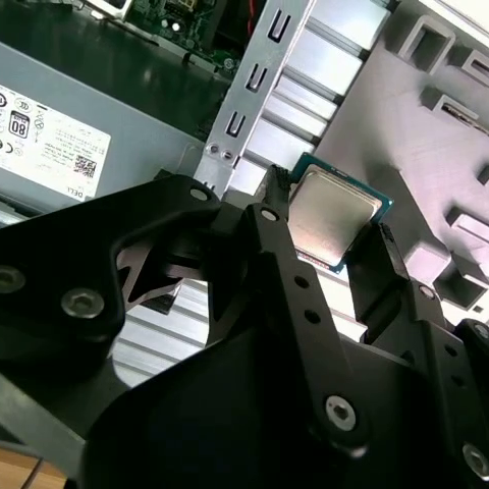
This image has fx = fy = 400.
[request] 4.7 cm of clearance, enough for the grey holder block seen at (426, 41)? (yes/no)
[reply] Yes.
